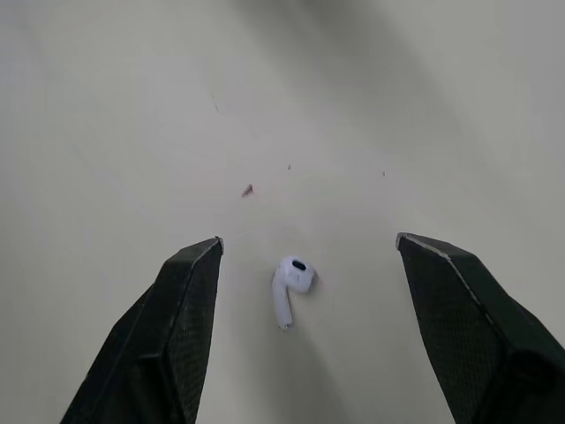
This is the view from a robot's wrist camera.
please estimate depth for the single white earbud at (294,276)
13.1 cm
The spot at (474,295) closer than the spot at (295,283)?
Yes
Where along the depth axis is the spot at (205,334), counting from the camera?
8.2 cm
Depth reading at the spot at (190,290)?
7.1 cm
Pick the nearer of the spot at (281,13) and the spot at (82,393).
The spot at (82,393)
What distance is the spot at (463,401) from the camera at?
6.7 cm
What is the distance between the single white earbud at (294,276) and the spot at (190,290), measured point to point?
6.5 cm
